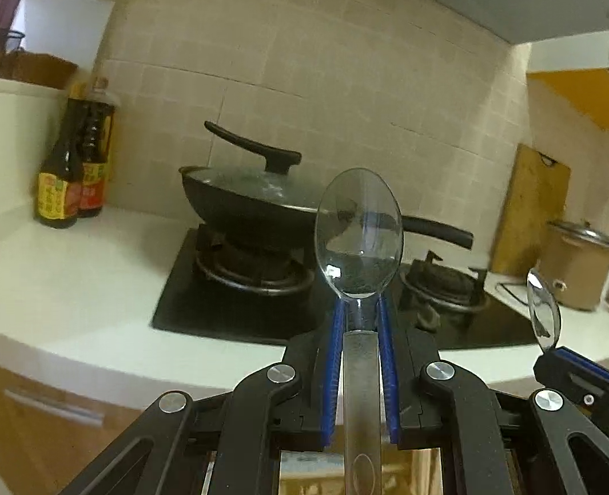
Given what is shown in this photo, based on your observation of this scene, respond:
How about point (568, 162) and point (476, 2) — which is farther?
point (568, 162)

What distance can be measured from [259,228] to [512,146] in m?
0.920

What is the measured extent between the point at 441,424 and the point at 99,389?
0.364 m

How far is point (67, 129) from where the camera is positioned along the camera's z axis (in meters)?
0.537

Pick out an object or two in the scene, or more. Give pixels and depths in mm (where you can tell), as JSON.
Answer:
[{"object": "clear plastic spoon", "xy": [358, 234]}, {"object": "lidded wok", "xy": [249, 194], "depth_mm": 469}, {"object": "white counter", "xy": [48, 280]}]

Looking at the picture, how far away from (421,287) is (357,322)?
0.625 metres

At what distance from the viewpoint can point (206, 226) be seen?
0.619 metres

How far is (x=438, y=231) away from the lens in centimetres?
48.2

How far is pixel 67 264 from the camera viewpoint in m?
0.461

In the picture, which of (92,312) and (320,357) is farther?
(92,312)

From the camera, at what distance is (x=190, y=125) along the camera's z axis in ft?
2.603

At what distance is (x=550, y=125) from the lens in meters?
0.977

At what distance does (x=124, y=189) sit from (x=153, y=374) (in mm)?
632

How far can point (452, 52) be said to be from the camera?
84.1 centimetres

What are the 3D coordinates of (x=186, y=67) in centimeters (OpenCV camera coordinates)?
(-30.4, -42.4, 74.5)

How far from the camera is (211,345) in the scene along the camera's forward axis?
394mm

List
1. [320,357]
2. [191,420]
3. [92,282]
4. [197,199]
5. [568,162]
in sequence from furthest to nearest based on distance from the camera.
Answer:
[568,162], [197,199], [92,282], [320,357], [191,420]

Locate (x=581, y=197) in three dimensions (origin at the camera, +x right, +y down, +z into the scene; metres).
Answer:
(1.129, -0.189, 1.104)
